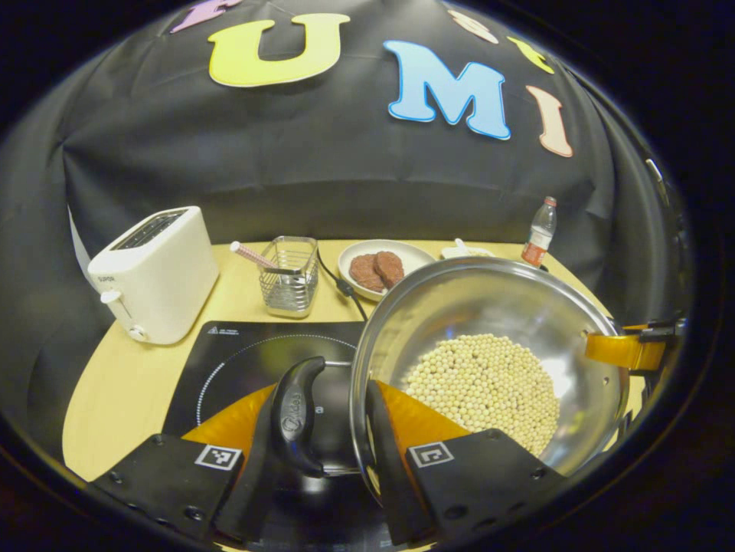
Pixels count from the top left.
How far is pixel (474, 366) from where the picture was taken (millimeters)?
Approx. 213 mm
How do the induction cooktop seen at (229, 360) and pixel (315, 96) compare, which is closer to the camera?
The induction cooktop seen at (229, 360)
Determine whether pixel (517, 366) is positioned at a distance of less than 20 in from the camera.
Yes
